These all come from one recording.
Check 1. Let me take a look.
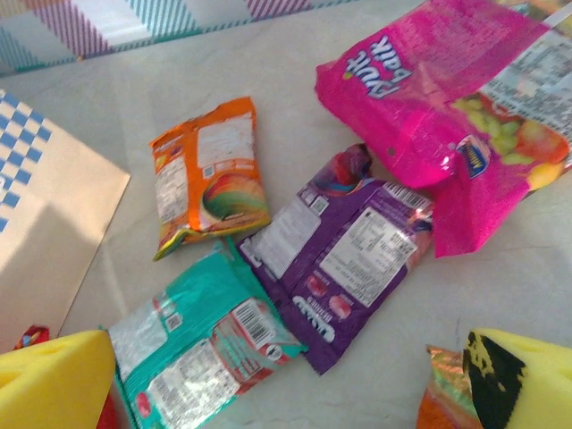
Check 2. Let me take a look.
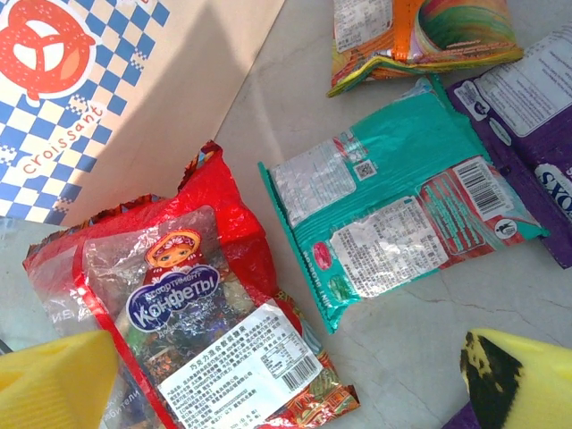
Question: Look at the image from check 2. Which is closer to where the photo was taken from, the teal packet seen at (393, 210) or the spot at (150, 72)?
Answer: The teal packet seen at (393, 210)

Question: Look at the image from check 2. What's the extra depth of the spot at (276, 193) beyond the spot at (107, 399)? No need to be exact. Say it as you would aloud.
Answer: Eighteen centimetres

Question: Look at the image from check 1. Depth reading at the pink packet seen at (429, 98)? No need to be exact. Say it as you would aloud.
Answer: Twenty-six centimetres

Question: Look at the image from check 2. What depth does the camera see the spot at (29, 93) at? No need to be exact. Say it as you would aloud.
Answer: Twenty centimetres

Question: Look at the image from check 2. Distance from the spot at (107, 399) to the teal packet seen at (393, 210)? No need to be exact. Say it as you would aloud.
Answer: Eighteen centimetres

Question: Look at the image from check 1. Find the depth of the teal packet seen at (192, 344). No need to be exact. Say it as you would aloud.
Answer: Twenty-seven centimetres

